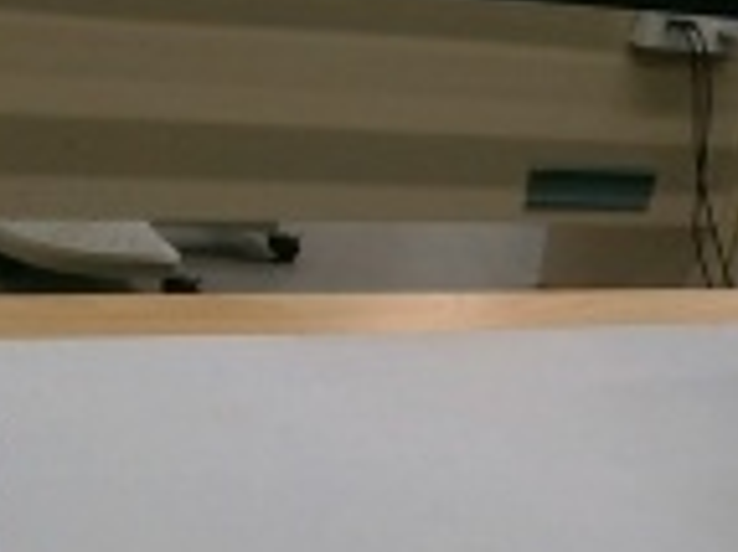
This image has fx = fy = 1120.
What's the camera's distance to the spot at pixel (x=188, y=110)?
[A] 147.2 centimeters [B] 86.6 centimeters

A

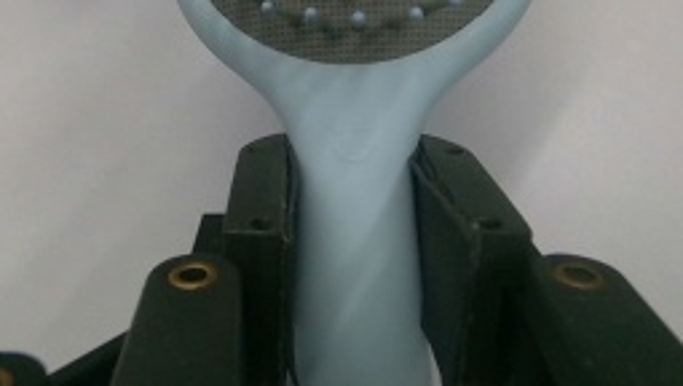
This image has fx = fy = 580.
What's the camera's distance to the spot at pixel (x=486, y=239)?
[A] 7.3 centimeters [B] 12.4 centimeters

A

